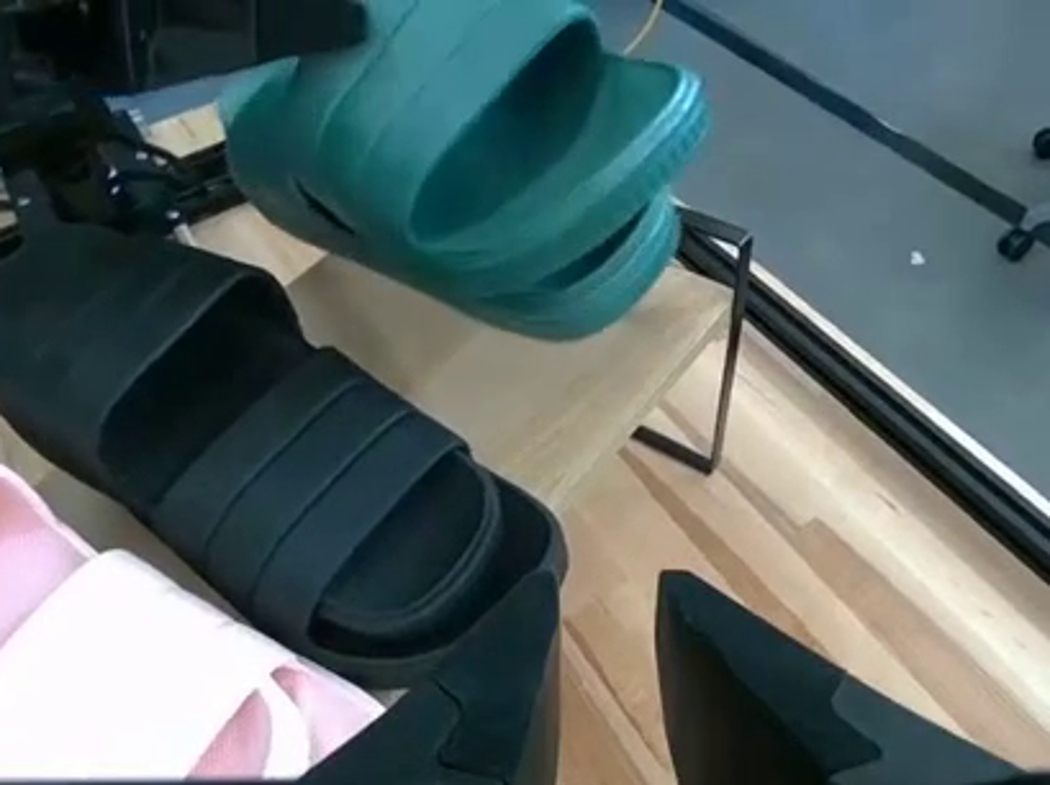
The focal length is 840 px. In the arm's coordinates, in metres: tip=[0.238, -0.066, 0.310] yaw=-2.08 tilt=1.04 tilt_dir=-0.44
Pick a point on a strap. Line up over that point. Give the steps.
Strap: pixel (119, 681)
Going straight down, the gripper lands: below the picture
Error right in the picture: about -0.149 m
Error up in the picture: about 0.049 m
Picture right, in the arm's axes = (cos(yaw), sin(yaw)) = (cos(-2.08), sin(-2.08)) = (-0.487, -0.873)
Picture up, in the arm's axes = (-sin(yaw), cos(yaw)) = (0.873, -0.487)
Move = error right * picture right + error up * picture up = -0.149 * (-0.487, -0.873) + 0.049 * (0.873, -0.487) = (0.115, 0.106) m
Target = tip + move = (0.238, -0.066) + (0.115, 0.106) = (0.353, 0.040) m
Length of the move = sqrt(0.115^2 + 0.106^2) = 0.156 m
Lined up already (within 0.02 m)? 0.156 >= 0.02, so no
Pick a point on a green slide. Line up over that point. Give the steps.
Green slide: pixel (517, 129)
Going straight down, the gripper lands: below the picture
Error right in the picture: about -0.024 m
Error up in the picture: about 0.201 m
Picture right, in the arm's axes = (cos(yaw), sin(yaw)) = (cos(-2.08), sin(-2.08)) = (-0.487, -0.873)
Picture up, in the arm's axes = (-sin(yaw), cos(yaw)) = (0.873, -0.487)
Move = error right * picture right + error up * picture up = -0.024 * (-0.487, -0.873) + 0.201 * (0.873, -0.487) = (0.187, -0.077) m
Target = tip + move = (0.238, -0.066) + (0.187, -0.077) = (0.425, -0.143) m
Length of the move = sqrt(0.187^2 + (-0.077)^2) = 0.202 m
Lined up already (within 0.02 m)? 0.202 >= 0.02, so no
